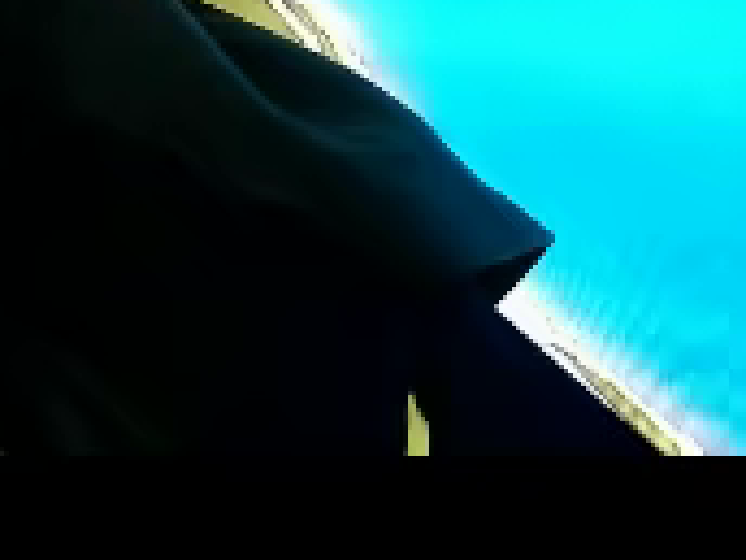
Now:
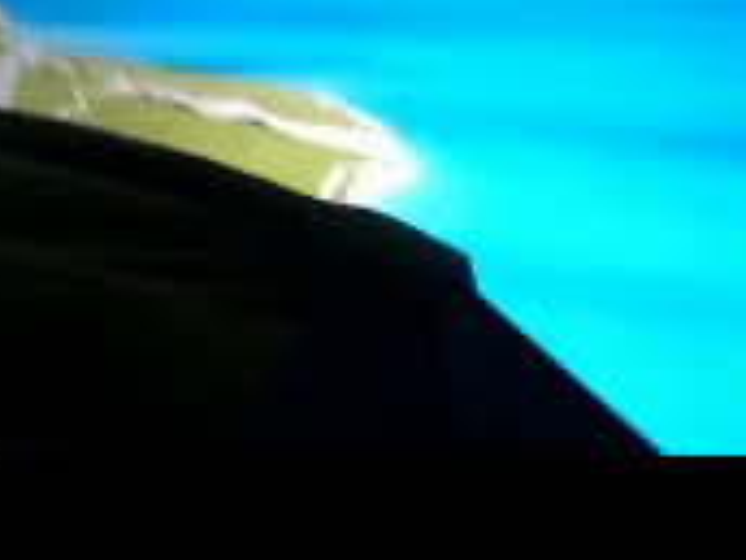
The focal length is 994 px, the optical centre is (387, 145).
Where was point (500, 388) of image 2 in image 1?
on the gripper
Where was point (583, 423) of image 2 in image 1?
on the gripper
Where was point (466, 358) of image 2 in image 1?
on the gripper
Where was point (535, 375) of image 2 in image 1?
on the gripper
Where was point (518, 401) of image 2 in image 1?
on the gripper
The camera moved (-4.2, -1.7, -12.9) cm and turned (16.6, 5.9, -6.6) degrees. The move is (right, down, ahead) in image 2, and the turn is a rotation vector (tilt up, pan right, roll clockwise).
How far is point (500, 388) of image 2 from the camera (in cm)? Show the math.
In image 1: it moves with the camera, so can't triangulate
Depth by eye ≈ 11.6 cm
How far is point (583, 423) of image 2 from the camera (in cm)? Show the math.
In image 1: it moves with the camera, so can't triangulate
Depth by eye ≈ 10.9 cm
